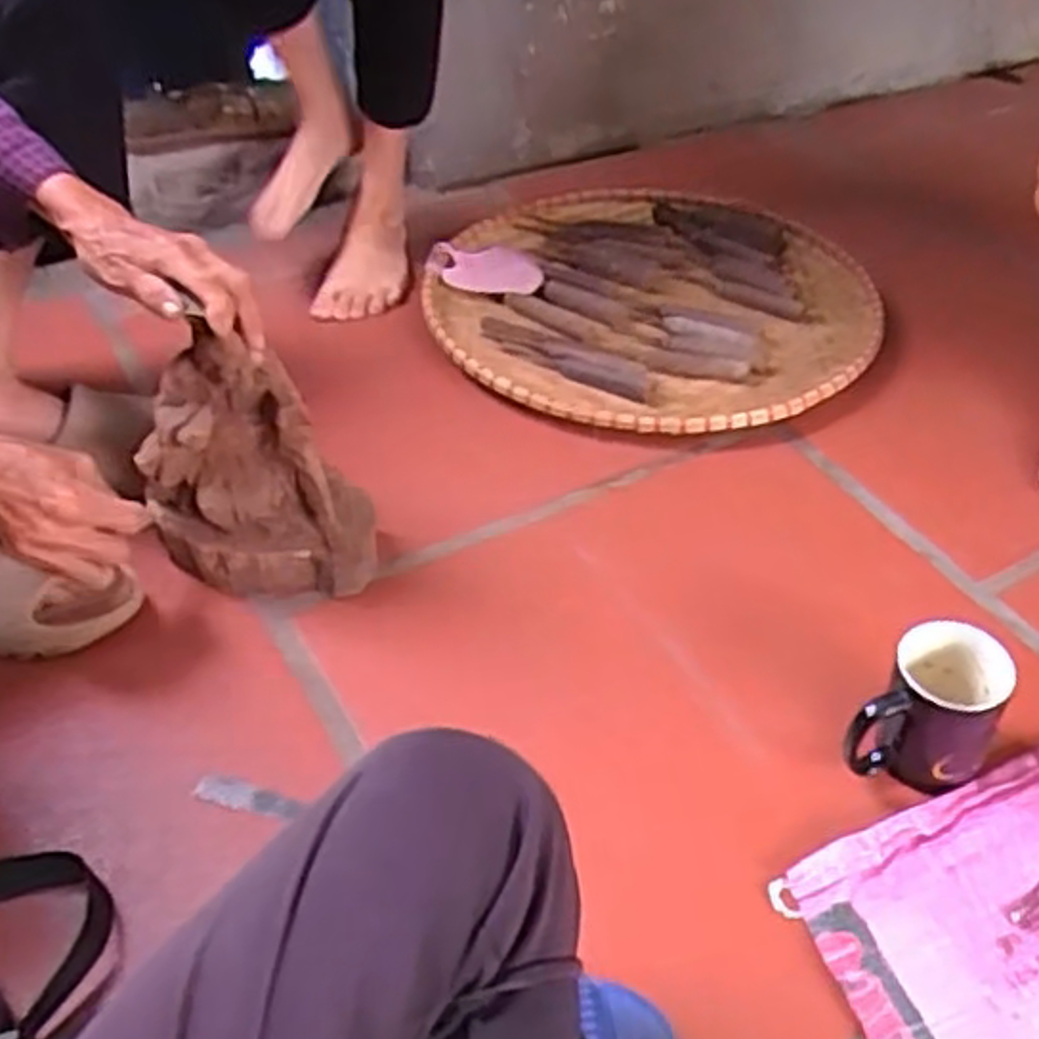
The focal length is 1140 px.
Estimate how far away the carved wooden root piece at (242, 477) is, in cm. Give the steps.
Edge pixels: (194, 319), (367, 587)
True size ~ 24.5 cm
Apparent size = sqrt((367 - 194)**2 + (587 - 319)**2) = 319 px
Distance from the camera = focal length * true size / apparent size = 1140 * 24.5 / 319 = 87.6 cm
